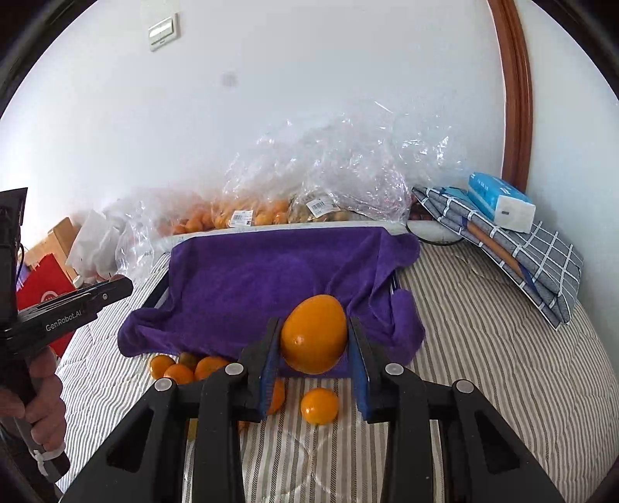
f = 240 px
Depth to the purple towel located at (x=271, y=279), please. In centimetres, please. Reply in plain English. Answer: The depth at the purple towel located at (x=271, y=279) is 32.4 centimetres.
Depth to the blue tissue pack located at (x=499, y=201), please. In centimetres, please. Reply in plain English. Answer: The depth at the blue tissue pack located at (x=499, y=201) is 28.5 centimetres.
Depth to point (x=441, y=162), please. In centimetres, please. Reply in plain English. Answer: The depth at point (x=441, y=162) is 24.5 centimetres.
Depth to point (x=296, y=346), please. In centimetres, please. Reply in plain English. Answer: The depth at point (x=296, y=346) is 10.0 centimetres.
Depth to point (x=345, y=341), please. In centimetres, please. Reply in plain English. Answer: The depth at point (x=345, y=341) is 10.9 centimetres.
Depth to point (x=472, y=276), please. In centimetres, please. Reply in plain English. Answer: The depth at point (x=472, y=276) is 28.5 centimetres.
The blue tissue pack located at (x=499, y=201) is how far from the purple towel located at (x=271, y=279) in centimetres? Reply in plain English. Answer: The 3D distance between the purple towel located at (x=271, y=279) and the blue tissue pack located at (x=499, y=201) comes to 37.6 centimetres.
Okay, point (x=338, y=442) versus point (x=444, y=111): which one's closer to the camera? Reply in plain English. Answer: From the camera's viewpoint, the closer of point (x=338, y=442) and point (x=444, y=111) is point (x=338, y=442).
